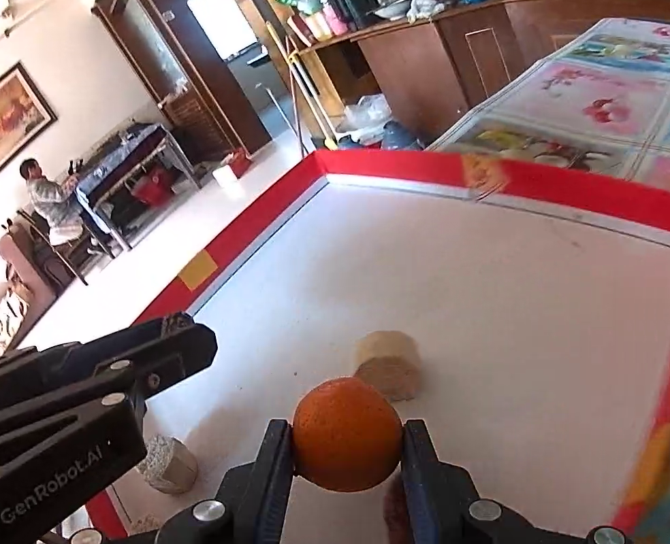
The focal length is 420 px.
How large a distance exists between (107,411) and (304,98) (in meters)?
2.239

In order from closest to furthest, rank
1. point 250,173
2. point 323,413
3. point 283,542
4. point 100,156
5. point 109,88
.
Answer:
point 323,413
point 283,542
point 250,173
point 100,156
point 109,88

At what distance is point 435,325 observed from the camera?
0.576ft

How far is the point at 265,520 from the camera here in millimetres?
74

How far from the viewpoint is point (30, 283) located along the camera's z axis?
3.324m

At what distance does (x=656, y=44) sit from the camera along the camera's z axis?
1.081 feet

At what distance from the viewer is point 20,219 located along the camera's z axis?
3494 mm

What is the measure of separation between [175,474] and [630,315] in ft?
0.666

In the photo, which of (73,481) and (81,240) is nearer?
(73,481)

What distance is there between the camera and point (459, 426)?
0.137 meters

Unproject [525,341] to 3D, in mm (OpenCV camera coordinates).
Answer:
(75, 26, 151)

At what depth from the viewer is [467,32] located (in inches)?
47.35

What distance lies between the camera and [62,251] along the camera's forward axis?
325.9 cm

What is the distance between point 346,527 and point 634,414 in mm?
107

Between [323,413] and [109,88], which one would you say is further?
[109,88]

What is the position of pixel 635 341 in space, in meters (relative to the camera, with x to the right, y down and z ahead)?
(0.113, 0.023, 0.127)

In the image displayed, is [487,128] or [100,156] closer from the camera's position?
[487,128]

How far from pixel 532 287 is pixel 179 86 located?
426.7 cm

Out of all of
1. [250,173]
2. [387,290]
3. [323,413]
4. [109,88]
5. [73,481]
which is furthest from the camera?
[109,88]

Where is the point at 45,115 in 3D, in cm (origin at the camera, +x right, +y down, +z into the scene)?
(-320.5, -186.1, 364.2)

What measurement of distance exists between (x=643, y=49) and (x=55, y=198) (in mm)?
3910

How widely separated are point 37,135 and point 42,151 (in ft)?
0.675

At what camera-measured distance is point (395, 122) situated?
158.3 centimetres
